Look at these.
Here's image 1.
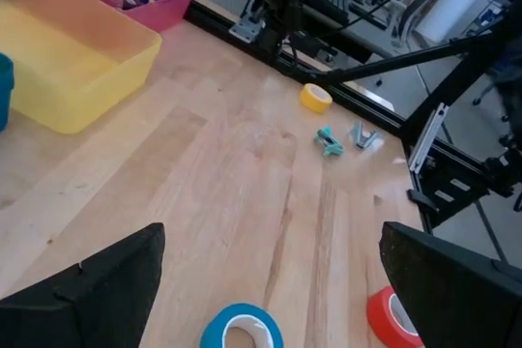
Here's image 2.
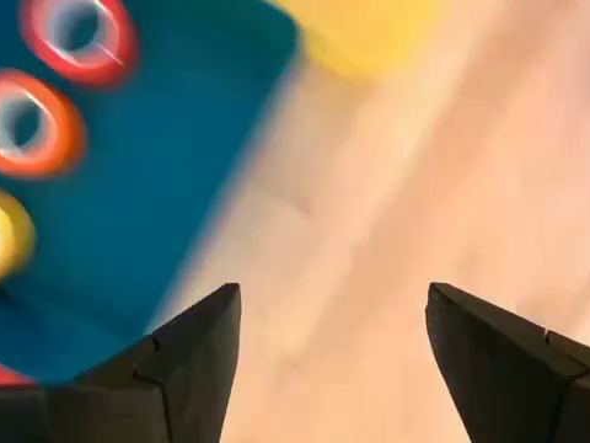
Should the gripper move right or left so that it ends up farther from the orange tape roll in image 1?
Left.
